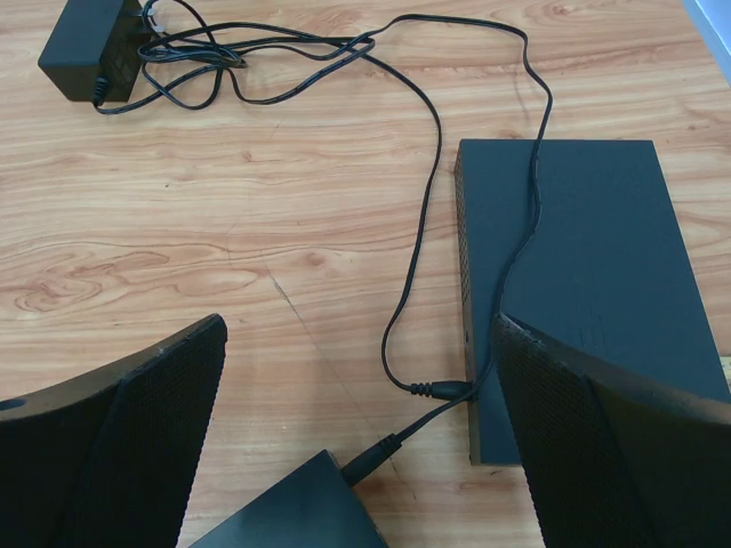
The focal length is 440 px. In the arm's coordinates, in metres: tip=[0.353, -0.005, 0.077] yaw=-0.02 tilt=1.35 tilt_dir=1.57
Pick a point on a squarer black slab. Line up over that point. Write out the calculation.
Squarer black slab: pixel (602, 280)
Where the gripper would land: (365, 379)
Offset right in the image ≈ 0.105 m
Offset up in the image ≈ 0.037 m
Image right, in the arm's axes = (cos(yaw), sin(yaw)) = (cos(-0.02), sin(-0.02)) = (1.000, -0.020)
Image up, in the arm's axes = (-sin(yaw), cos(yaw)) = (0.020, 1.000)
Move = offset right × image right + offset up × image up = 0.105 × (1.000, -0.020) + 0.037 × (0.020, 1.000) = (0.106, 0.035) m
Goal = tip + move = (0.353, -0.005) + (0.106, 0.035) = (0.459, 0.030) m
Length of the move = √(0.106² + 0.035²) = 0.112 m
Lined up before the move (within 0.02 m)? 0.112 ≥ 0.02, so no
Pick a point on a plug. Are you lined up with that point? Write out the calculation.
Plug: pixel (97, 37)
Where the gripper would land: (365, 379)
Offset right in the image ≈ -0.166 m
Offset up in the image ≈ 0.205 m
Image right, in the arm's axes = (cos(yaw), sin(yaw)) = (cos(-0.02), sin(-0.02)) = (1.000, -0.020)
Image up, in the arm's axes = (-sin(yaw), cos(yaw)) = (0.020, 1.000)
Move = offset right × image right + offset up × image up = -0.166 × (1.000, -0.020) + 0.205 × (0.020, 1.000) = (-0.162, 0.208) m
Goal = tip + move = (0.353, -0.005) + (-0.162, 0.208) = (0.191, 0.203) m
Length of the move = √((-0.162)² + 0.208²) = 0.264 m
Lined up (within 0.02 m)? 0.264 ≥ 0.02, so no
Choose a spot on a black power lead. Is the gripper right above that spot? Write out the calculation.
Black power lead: pixel (222, 59)
Where the gripper would land: (365, 379)
Offset right in the image ≈ -0.093 m
Offset up in the image ≈ 0.205 m
Image right, in the arm's axes = (cos(yaw), sin(yaw)) = (cos(-0.02), sin(-0.02)) = (1.000, -0.020)
Image up, in the arm's axes = (-sin(yaw), cos(yaw)) = (0.020, 1.000)
Move = offset right × image right + offset up × image up = -0.093 × (1.000, -0.020) + 0.205 × (0.020, 1.000) = (-0.089, 0.207) m
Goal = tip + move = (0.353, -0.005) + (-0.089, 0.207) = (0.264, 0.202) m
Length of the move = √((-0.089)² + 0.207²) = 0.225 m
Lined up (within 0.02 m)? 0.225 ≥ 0.02, so no
